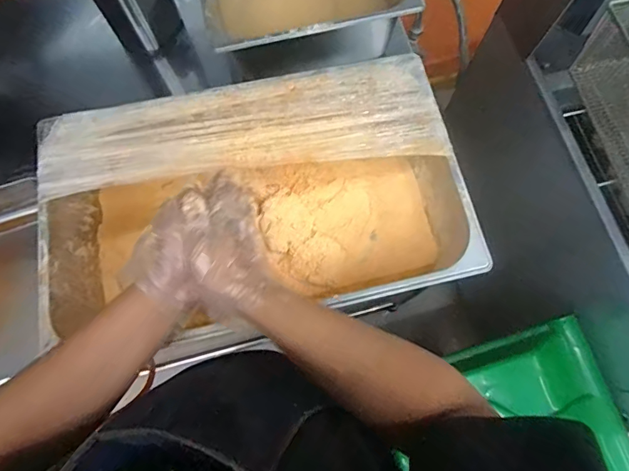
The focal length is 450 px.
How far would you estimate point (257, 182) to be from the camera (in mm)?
648

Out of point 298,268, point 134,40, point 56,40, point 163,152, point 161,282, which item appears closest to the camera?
point 161,282

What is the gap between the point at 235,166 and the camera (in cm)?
56.8

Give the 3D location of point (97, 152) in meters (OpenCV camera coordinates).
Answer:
(-0.275, -0.107, 0.576)

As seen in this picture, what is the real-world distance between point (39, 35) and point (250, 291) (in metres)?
0.885

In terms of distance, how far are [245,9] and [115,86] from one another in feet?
1.992

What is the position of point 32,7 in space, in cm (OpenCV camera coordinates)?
(-57.2, -46.4, 89.9)

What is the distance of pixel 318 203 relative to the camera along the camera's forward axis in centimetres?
68.9

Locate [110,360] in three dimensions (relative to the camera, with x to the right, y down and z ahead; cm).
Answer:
(-18.9, 11.5, 43.7)

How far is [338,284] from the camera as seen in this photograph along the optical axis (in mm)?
660

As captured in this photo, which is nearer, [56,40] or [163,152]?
[163,152]

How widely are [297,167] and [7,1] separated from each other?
674 mm

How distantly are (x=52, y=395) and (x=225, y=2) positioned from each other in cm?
61.3

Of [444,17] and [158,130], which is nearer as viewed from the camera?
[158,130]

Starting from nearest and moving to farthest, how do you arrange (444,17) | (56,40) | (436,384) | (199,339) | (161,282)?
1. (436,384)
2. (161,282)
3. (199,339)
4. (56,40)
5. (444,17)

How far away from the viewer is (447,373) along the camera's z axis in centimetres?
39.1

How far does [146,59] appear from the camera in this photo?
79.4 cm

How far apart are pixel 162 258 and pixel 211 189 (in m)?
0.112

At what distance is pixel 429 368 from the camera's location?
0.398 m

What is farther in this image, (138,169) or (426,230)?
(426,230)

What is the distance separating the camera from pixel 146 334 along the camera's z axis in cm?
45.4

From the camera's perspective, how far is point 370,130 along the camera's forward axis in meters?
0.582

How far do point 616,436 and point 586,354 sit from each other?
124 mm
